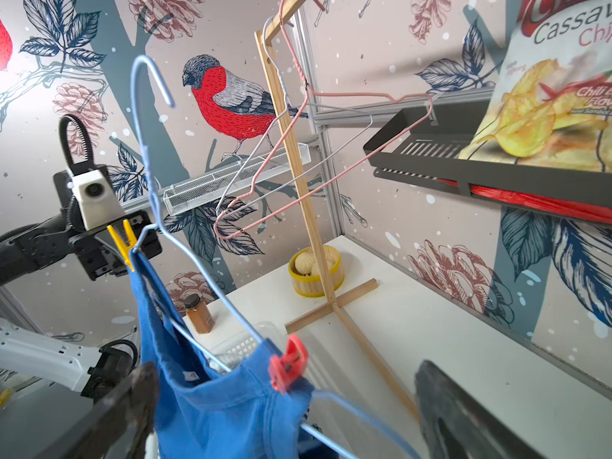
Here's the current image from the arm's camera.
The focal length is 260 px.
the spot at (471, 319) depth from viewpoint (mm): 585
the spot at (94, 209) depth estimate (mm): 315
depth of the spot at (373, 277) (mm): 768
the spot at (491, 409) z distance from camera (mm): 442
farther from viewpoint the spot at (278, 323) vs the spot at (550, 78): spot at (278, 323)
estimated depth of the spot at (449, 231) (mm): 645
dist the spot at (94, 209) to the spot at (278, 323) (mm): 505
